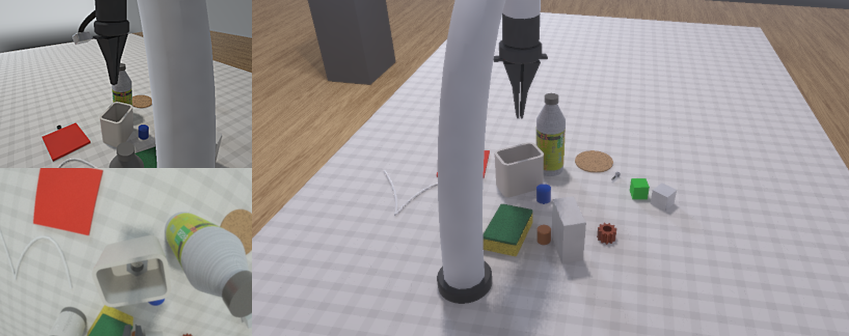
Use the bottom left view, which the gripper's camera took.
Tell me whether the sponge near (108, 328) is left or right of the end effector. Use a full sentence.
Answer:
For alignment with the sponge near (108, 328), the direction of travel is left.
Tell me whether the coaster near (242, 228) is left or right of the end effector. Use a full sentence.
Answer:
For alignment with the coaster near (242, 228), the direction of travel is right.
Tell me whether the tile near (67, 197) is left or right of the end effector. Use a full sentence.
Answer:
For alignment with the tile near (67, 197), the direction of travel is left.
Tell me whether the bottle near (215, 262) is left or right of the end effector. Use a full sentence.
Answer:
For alignment with the bottle near (215, 262), the direction of travel is right.
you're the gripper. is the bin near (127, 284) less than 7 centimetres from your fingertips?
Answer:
No.
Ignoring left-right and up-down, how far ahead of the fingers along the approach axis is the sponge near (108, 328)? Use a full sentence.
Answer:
The approach-axis offset between the TCP and the sponge near (108, 328) is 12.4 centimetres.
